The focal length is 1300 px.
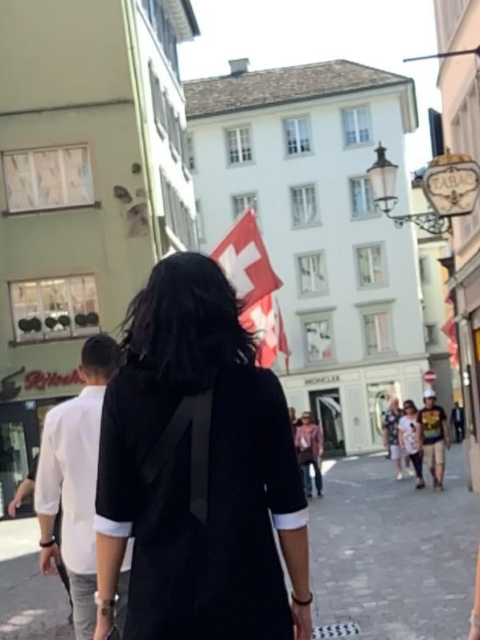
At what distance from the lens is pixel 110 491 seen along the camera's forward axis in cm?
299

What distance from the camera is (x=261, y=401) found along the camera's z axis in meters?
2.99

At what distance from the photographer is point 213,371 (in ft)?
9.64

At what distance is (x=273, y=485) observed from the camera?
2.99m
